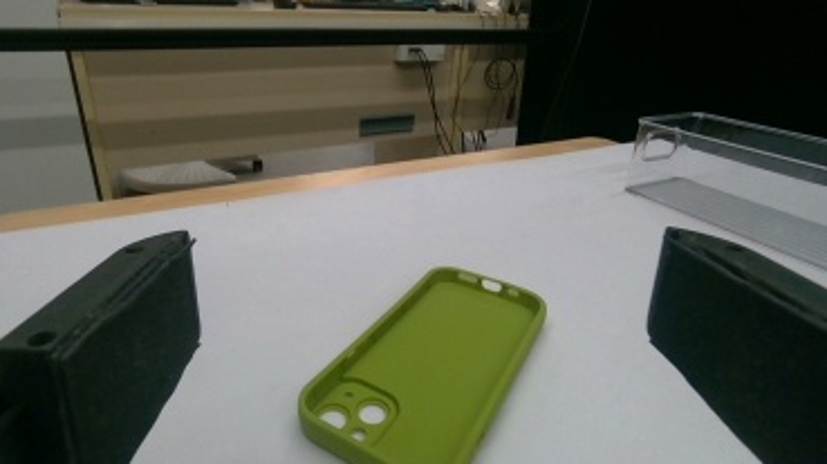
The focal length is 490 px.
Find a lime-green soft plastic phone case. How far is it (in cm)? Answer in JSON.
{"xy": [397, 406], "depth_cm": 22.5}
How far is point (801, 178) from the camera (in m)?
0.361
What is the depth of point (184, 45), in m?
1.017
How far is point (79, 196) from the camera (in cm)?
131.2
